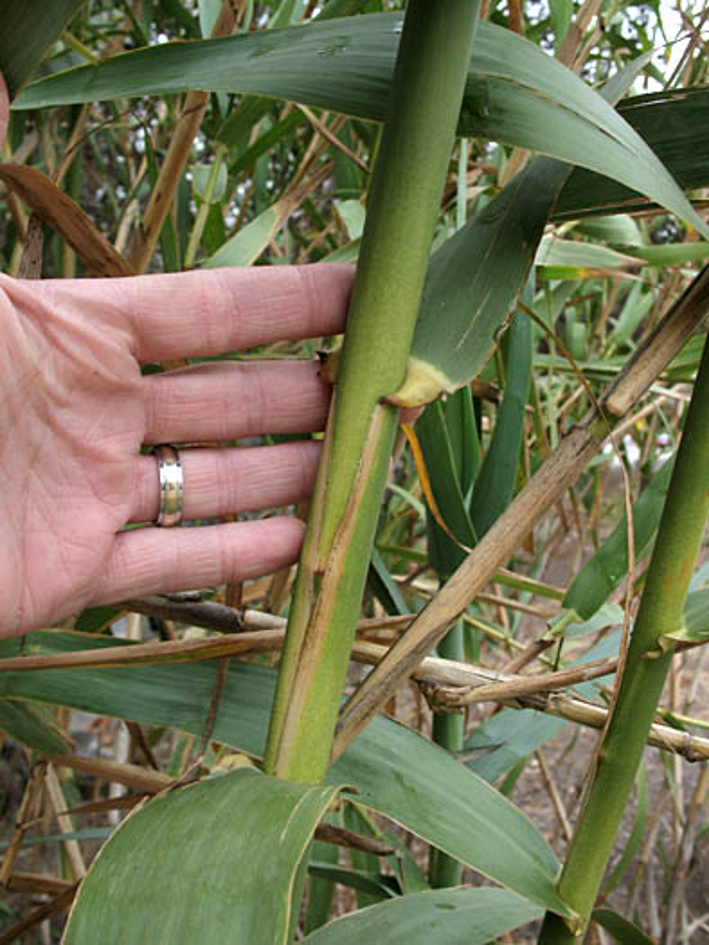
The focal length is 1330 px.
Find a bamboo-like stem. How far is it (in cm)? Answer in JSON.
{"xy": [452, 744], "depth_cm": 49.2}
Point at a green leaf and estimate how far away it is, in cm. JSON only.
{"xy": [366, 78], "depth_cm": 33.6}
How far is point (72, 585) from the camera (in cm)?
41.8
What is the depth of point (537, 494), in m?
0.358
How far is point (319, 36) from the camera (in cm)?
33.6
